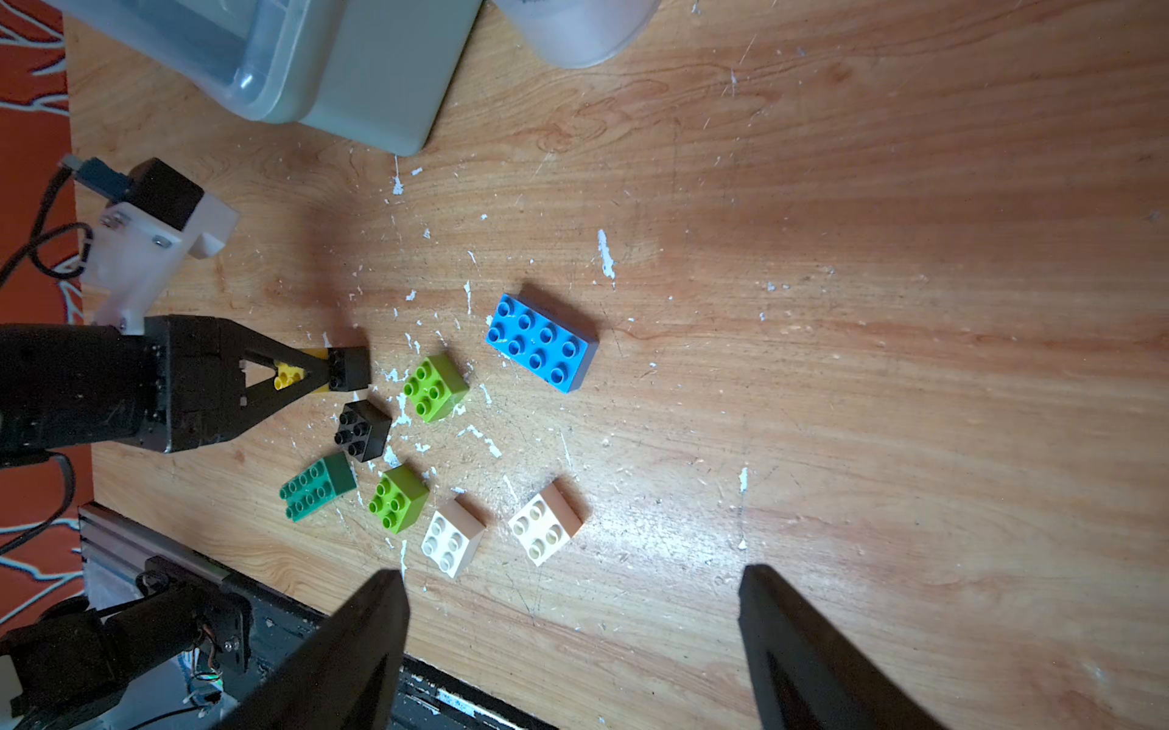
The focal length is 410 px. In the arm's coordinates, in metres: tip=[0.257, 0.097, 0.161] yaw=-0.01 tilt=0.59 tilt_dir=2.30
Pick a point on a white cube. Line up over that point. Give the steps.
White cube: pixel (545, 523)
Going straight down, the gripper lands at: (683, 442)
Error right in the picture ≈ -0.078 m
Error up in the picture ≈ -0.051 m
Picture right, in the arm's axes = (cos(yaw), sin(yaw)) = (cos(-0.01), sin(-0.01)) = (1.000, -0.010)
Picture up, in the arm's axes = (-sin(yaw), cos(yaw)) = (0.010, 1.000)
Move = error right × picture right + error up × picture up = -0.078 × (1.000, -0.010) + (-0.051) × (0.010, 1.000) = (-0.079, -0.050) m
Target = tip + move = (0.257, 0.097) + (-0.079, -0.050) = (0.178, 0.047) m
Distance to move = √((-0.079)² + (-0.050)²) = 0.093 m
Lined up already (within 0.02 m)? 0.093 ≥ 0.02, so no
